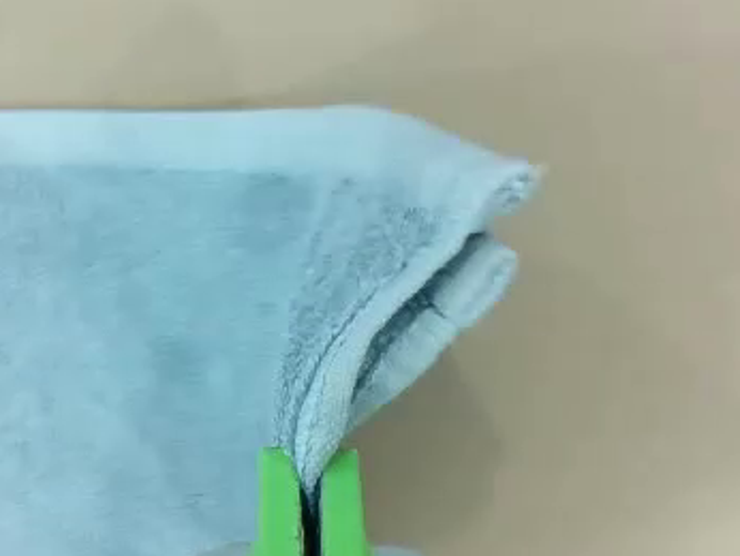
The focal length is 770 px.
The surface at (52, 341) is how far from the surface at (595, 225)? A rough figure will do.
19 cm.
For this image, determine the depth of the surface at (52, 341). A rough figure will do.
25 cm.
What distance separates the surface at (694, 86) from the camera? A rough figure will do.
26 cm.
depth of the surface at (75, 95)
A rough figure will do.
25 cm.
